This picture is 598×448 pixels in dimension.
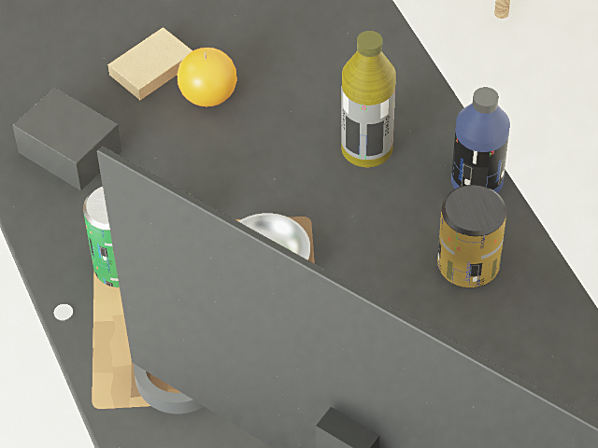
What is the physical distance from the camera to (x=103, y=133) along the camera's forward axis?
218.2cm

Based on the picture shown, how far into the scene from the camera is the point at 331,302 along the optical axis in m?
1.543

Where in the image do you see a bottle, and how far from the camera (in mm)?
[481, 142], 2092 mm

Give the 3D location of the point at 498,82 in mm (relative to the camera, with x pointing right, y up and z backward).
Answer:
(369, 262, -3300)

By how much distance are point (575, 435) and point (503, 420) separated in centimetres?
7.5

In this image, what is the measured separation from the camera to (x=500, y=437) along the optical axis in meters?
1.527

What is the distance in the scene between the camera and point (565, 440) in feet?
4.808

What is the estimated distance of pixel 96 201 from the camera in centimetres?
203.1

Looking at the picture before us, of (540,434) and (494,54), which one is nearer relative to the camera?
(540,434)

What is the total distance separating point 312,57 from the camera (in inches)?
91.57

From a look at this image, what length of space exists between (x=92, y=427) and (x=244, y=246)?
1.660 ft

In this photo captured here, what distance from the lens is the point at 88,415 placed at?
6.565 ft

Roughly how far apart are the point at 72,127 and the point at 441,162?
0.458 m

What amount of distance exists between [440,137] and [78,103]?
45.4 cm

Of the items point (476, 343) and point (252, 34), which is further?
point (252, 34)

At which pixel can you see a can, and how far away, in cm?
[471, 235], 201.4 cm

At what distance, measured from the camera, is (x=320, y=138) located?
2.242 m

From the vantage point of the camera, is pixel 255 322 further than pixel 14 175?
No

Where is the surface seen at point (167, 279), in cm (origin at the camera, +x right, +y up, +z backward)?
(-12.5, -5.3, -170.3)
